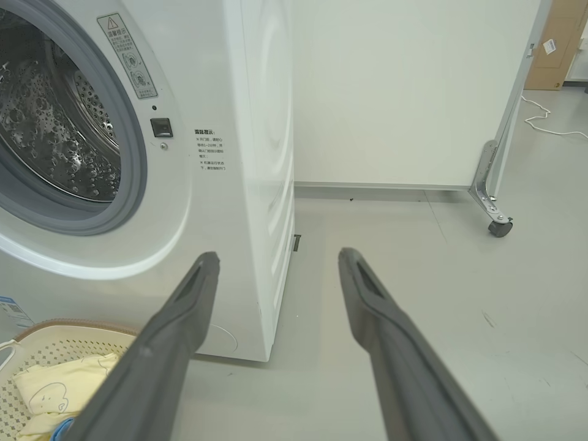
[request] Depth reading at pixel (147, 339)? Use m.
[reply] 0.071
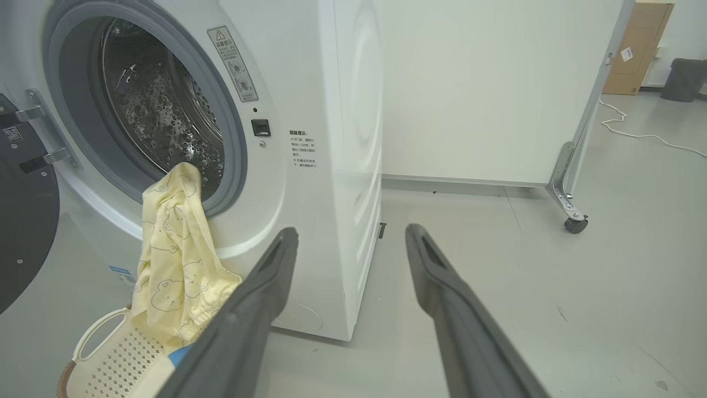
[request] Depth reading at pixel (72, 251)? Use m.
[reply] 0.892
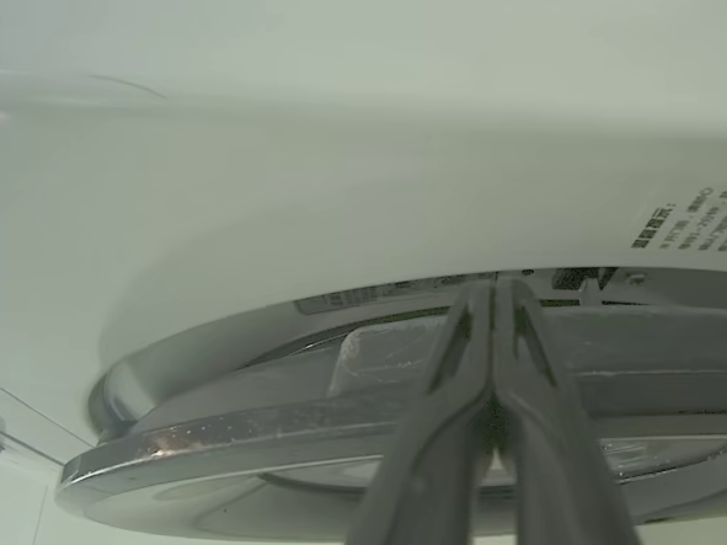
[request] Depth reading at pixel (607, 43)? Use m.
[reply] 0.114
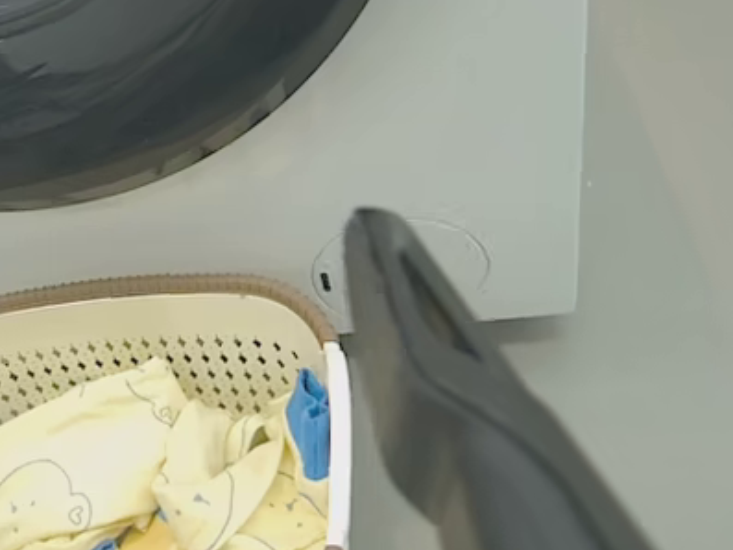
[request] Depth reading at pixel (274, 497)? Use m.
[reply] 0.514
